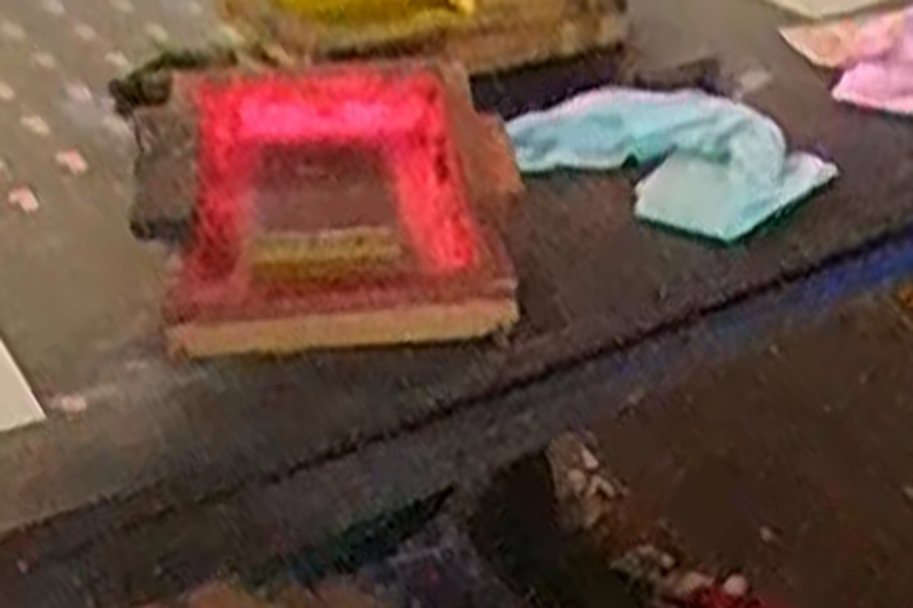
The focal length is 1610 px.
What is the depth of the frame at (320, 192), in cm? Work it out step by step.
Edge pixels: (165, 291), (519, 288)
Real size ≈ 23.6 cm
Size in the image = √((519 - 165)² + (291 - 288)²) = 354 px
Distance = focal length · real size / size in the image = 1610 · 23.6 / 354 = 107.3 cm
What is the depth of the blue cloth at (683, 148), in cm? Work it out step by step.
Edge pixels: (518, 115), (805, 198)
Real size ≈ 20.9 cm
Size in the image = √((805 - 518)² + (198 - 115)²) = 299 px
Distance = focal length · real size / size in the image = 1610 · 20.9 / 299 = 112.5 cm
